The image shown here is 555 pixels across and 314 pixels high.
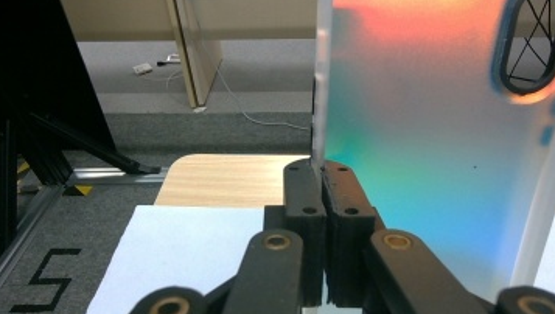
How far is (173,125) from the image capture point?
1.583 metres

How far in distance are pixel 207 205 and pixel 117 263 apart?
9.4 centimetres

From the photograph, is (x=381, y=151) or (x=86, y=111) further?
(x=86, y=111)

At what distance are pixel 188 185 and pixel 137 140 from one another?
1262mm

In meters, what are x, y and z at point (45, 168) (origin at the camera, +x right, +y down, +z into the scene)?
(-0.811, 0.041, 1.195)

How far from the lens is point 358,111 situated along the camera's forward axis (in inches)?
3.59

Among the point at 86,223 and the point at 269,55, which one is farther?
the point at 269,55

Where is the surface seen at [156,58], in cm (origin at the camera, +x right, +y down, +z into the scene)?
(-75.7, -61.7, 213.9)

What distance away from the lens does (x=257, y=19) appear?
1.495 meters

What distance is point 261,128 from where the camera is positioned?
156.0 cm

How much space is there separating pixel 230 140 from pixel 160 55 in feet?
3.429

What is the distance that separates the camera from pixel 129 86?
1869 millimetres

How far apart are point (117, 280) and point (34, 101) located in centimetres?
112.1

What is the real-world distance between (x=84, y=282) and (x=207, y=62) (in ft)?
4.058

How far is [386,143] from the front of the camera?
0.094 m

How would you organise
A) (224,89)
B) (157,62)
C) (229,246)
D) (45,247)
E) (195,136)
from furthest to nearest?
1. (157,62)
2. (224,89)
3. (195,136)
4. (45,247)
5. (229,246)

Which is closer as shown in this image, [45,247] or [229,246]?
[229,246]

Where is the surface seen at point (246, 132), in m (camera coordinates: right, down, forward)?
(-0.139, -0.108, 1.532)

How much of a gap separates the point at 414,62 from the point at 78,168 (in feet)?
4.693

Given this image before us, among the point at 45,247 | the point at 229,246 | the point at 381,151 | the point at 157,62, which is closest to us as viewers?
the point at 381,151

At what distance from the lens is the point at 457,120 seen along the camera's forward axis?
89 mm

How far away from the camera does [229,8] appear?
57.65 inches

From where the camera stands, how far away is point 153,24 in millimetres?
1469
